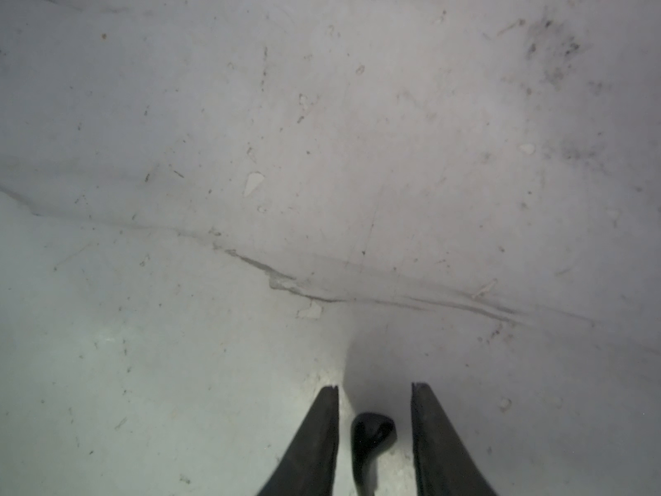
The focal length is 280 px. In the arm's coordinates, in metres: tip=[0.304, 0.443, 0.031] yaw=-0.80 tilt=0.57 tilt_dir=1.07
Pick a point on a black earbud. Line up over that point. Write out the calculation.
Black earbud: at (372, 434)
Where the gripper would land: (378, 388)
Error right in the picture ≈ -0.002 m
Error up in the picture ≈ -0.015 m
Picture right, in the arm's axes = (cos(yaw), sin(yaw)) = (cos(-0.80), sin(-0.80)) = (0.697, -0.717)
Picture up, in the arm's axes = (-sin(yaw), cos(yaw)) = (0.717, 0.697)
Move = error right × picture right + error up × picture up = -0.002 × (0.697, -0.717) + (-0.015) × (0.717, 0.697) = (-0.012, -0.009) m
New position = tip + move = (0.304, 0.443) + (-0.012, -0.009) = (0.292, 0.434) m
Distance to move = √((-0.012)² + (-0.009)²) = 0.015 m
Already lined up (within 0.02 m)? 0.015 < 0.02, so yes
